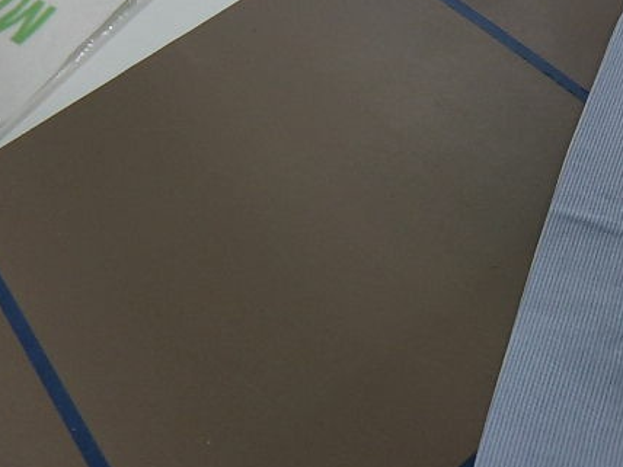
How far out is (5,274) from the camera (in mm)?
474

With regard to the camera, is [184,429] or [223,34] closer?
[184,429]

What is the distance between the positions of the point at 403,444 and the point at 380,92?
0.849 ft

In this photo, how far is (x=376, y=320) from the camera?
41.8 centimetres

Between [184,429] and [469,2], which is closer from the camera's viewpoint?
[184,429]

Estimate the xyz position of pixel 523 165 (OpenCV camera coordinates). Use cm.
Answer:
(14.5, -4.7, 45.8)

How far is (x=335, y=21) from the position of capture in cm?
55.0

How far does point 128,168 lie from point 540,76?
31.1 centimetres

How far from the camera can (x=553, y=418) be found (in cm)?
37.3

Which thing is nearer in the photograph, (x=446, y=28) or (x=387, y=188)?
(x=387, y=188)

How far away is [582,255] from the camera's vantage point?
1.378 feet

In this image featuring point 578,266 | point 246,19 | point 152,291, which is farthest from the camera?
point 246,19

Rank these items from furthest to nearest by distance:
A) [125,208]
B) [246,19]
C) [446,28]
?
[246,19] > [446,28] > [125,208]

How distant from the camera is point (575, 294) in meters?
0.406

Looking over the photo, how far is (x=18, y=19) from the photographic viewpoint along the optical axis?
0.760 m

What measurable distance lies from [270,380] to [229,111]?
0.708 feet

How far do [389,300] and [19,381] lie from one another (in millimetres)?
238

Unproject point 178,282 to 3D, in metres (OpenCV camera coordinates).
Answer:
(-0.088, 0.033, 0.451)

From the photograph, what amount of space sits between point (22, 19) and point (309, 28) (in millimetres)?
386

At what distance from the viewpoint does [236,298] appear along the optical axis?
43.9 centimetres

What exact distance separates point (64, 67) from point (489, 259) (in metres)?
0.504

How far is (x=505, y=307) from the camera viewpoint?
411mm

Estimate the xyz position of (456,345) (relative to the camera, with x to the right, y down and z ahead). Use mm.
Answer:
(87, 67, 403)
